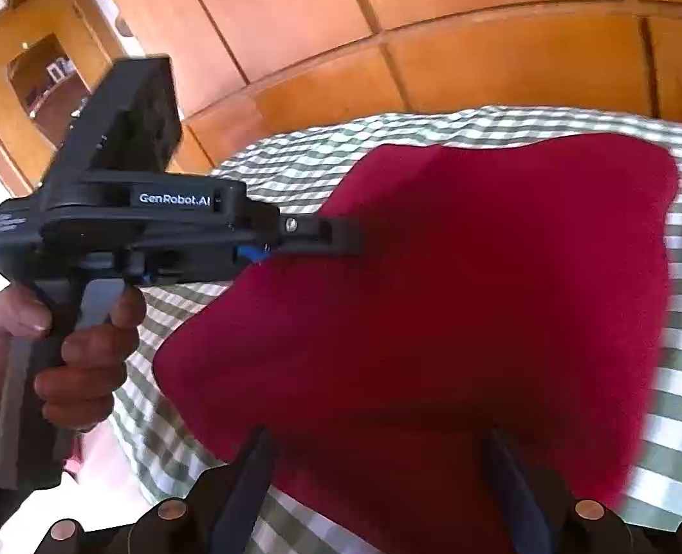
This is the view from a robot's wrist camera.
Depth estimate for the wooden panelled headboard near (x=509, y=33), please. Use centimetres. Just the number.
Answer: 43.6
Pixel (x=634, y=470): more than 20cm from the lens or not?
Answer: No.
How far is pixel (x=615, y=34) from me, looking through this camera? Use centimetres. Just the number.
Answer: 33.7
